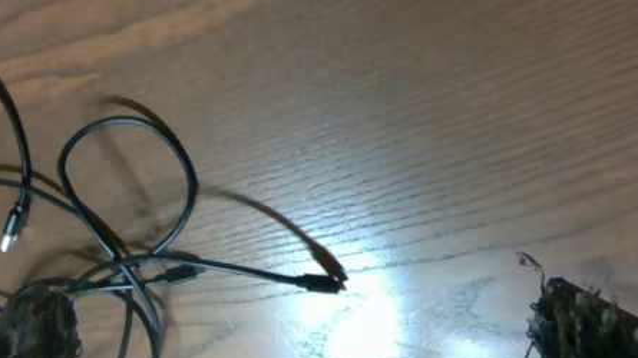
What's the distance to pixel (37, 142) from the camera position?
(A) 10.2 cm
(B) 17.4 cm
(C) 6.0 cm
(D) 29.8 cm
(D)
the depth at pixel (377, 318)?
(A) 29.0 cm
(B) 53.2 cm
(A)
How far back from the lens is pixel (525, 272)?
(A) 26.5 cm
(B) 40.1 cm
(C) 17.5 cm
(A)
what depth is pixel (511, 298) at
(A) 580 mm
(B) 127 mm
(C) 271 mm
(C)
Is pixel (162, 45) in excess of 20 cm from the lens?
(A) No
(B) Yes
(B)
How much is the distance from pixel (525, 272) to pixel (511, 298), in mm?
18 mm
